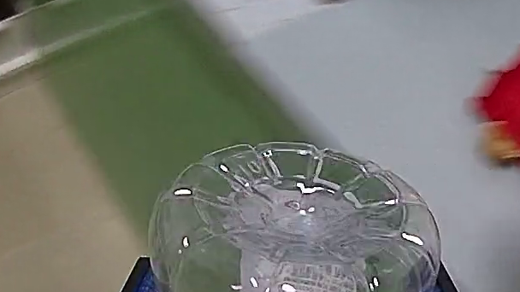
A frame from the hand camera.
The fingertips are 16.0 cm off the work surface.
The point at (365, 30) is 0.0 cm above the work surface.
